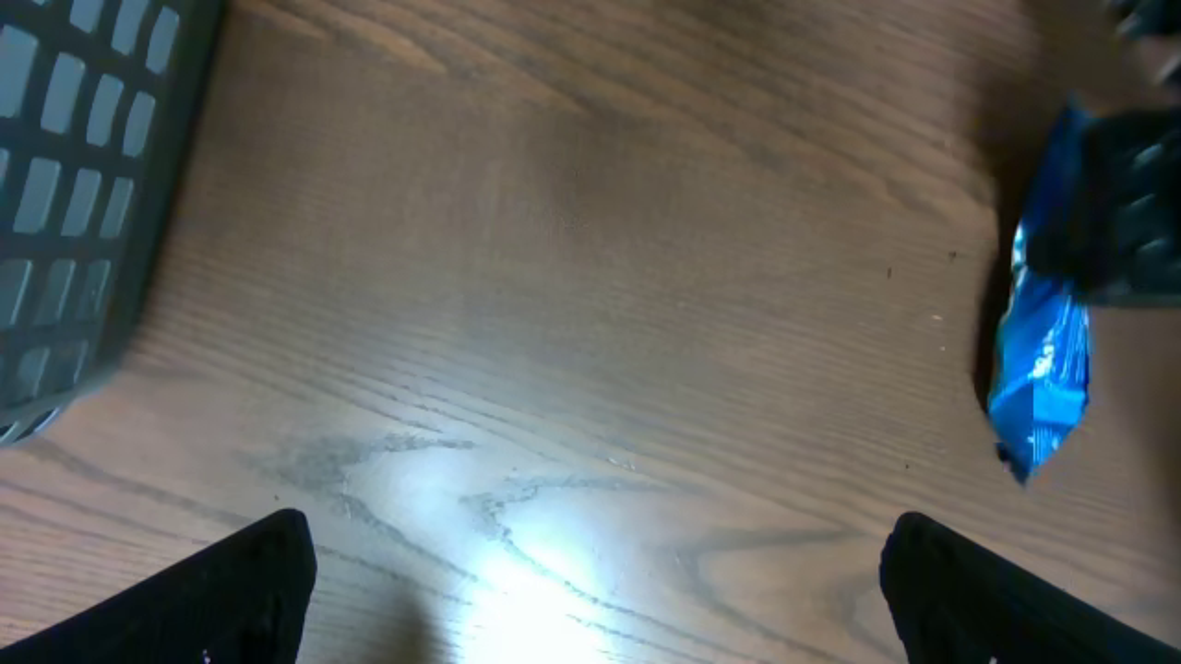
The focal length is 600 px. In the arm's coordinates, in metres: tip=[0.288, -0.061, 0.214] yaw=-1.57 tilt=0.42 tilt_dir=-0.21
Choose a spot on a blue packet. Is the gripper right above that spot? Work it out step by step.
Blue packet: pixel (1043, 332)
Where the gripper would land: (553, 375)
Error right in the image ≈ 0.249 m
Error up in the image ≈ 0.026 m
Image right, in the arm's axes = (cos(yaw), sin(yaw)) = (cos(-1.57), sin(-1.57)) = (0.001, -1.000)
Image up, in the arm's axes = (-sin(yaw), cos(yaw)) = (1.000, 0.001)
Move = error right * image right + error up * image up = 0.249 * (0.001, -1.000) + 0.026 * (1.000, 0.001) = (0.026, -0.249) m
Target = tip + move = (0.288, -0.061) + (0.026, -0.249) = (0.314, -0.310) m
Distance to move = sqrt(0.026^2 + (-0.249)^2) = 0.250 m
Lined up (within 0.02 m)? 0.250 >= 0.02, so no
